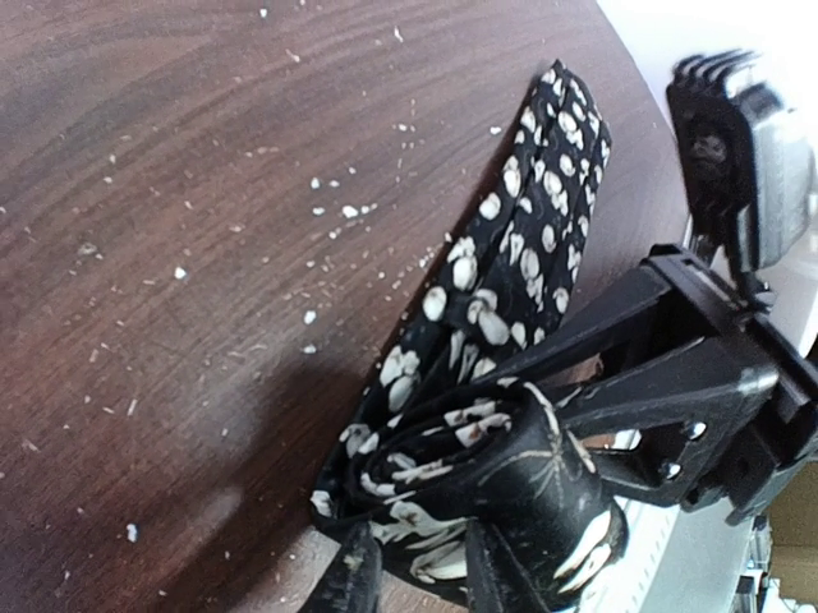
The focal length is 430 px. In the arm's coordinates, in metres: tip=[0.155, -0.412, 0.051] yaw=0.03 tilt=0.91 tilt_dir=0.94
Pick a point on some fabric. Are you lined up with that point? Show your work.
Fabric: at (447, 446)
Going straight down, the gripper lands at: (425, 538)
Error right in the picture ≈ 0.007 m
Error up in the picture ≈ 0.023 m
Picture right, in the arm's axes = (cos(yaw), sin(yaw)) = (cos(0.03), sin(0.03)) = (1.000, 0.030)
Picture up, in the arm's axes = (-sin(yaw), cos(yaw)) = (-0.030, 1.000)
Move = error right × picture right + error up × picture up = 0.007 × (1.000, 0.030) + 0.023 × (-0.030, 1.000) = (0.006, 0.023) m
New position = tip + move = (0.155, -0.412) + (0.006, 0.023) = (0.161, -0.389) m
Distance to move = √(0.006² + 0.023²) = 0.024 m
Lined up (within 0.02 m)? 0.024 ≥ 0.02, so no
